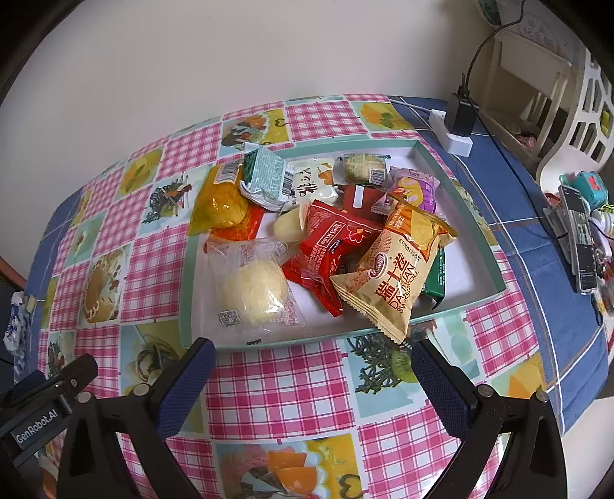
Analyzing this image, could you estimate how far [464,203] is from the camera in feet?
0.67

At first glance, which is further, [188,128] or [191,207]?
[188,128]

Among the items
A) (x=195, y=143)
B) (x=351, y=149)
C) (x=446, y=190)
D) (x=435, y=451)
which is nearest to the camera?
(x=435, y=451)

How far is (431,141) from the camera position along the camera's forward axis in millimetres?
308

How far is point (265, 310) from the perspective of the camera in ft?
0.54

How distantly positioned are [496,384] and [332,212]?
21.5cm

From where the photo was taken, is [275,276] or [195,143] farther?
[195,143]

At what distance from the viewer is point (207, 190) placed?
204 millimetres

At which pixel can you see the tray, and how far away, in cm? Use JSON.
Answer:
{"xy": [472, 236], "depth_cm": 19.9}

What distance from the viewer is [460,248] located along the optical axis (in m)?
0.21

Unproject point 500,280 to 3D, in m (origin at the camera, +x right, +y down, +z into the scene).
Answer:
(0.172, 0.009, 0.164)

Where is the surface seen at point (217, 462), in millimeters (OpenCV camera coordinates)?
(-78, 161, 137)

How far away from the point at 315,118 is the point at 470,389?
421 mm

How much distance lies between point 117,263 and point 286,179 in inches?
10.14

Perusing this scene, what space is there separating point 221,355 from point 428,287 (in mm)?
180

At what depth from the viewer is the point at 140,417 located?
46 mm

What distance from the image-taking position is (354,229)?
167 mm

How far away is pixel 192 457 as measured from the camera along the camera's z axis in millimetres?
138
